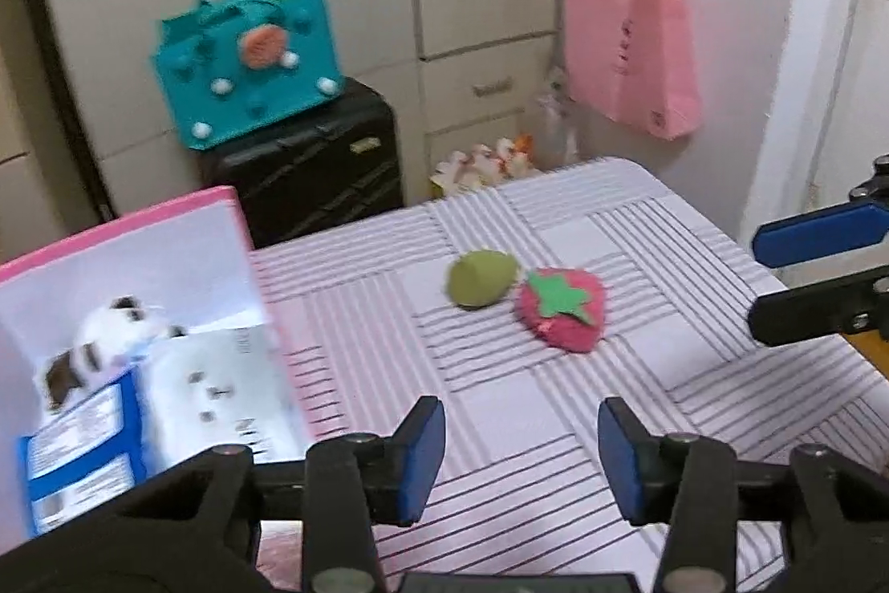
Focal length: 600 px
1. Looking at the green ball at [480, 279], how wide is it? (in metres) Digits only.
0.056
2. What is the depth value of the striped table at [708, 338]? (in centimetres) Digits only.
42.1
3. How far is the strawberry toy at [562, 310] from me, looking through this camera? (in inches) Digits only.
15.7
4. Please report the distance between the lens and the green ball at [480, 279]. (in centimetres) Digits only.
42.6
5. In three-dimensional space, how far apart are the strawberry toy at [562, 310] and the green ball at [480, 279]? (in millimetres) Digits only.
65
